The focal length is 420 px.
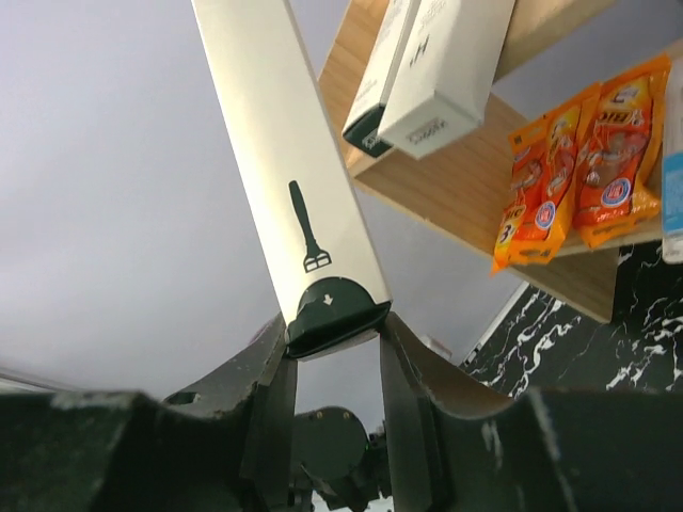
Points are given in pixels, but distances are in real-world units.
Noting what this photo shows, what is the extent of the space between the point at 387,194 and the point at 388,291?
1.022ft

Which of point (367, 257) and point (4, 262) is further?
point (4, 262)

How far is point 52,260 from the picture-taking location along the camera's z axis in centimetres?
60.6

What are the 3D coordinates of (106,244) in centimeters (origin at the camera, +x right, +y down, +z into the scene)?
(-35.3, -2.3, 61.2)

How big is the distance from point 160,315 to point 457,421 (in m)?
0.713

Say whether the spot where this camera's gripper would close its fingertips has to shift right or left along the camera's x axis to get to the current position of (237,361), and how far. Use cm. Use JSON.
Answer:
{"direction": "left", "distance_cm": 2.2}

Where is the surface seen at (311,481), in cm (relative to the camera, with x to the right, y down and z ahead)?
(-2.7, 17.5, 32.8)

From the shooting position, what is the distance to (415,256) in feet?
2.357

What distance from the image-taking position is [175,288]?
2.177 ft

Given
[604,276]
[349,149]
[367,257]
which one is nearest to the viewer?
[367,257]

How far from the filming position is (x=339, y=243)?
0.118 m

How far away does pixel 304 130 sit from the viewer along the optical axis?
126 mm

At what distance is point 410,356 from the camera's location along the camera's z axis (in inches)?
3.66

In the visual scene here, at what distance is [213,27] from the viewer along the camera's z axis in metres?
0.137

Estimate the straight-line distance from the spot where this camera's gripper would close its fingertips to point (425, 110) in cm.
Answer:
12.0

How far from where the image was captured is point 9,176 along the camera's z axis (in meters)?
0.547

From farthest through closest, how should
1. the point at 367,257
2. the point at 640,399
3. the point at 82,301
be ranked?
1. the point at 82,301
2. the point at 367,257
3. the point at 640,399

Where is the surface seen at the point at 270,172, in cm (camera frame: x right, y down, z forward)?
(-2.2, -2.6, 12.3)

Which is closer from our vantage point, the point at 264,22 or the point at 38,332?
the point at 264,22

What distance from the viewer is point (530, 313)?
67.7 cm

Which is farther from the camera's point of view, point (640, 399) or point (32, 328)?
point (32, 328)

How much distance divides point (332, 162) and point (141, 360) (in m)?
0.709

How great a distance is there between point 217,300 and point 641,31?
2.549 ft

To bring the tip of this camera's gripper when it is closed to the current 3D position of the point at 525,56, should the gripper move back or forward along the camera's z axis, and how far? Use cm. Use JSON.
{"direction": "forward", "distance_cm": 7.2}

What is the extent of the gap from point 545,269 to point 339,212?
46.3cm

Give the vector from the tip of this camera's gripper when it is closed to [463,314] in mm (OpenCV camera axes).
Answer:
(225, 82, 643)

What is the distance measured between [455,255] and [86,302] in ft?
1.987
